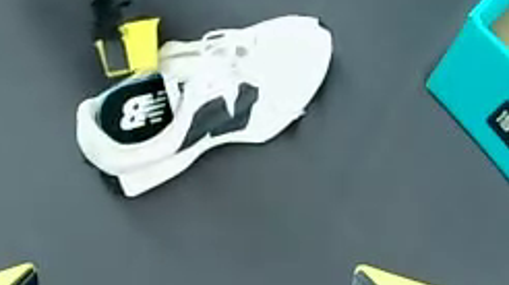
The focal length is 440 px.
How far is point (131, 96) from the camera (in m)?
0.42
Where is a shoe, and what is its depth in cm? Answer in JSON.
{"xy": [232, 87], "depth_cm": 41.3}
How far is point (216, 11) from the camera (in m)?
0.54
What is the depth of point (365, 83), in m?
0.48
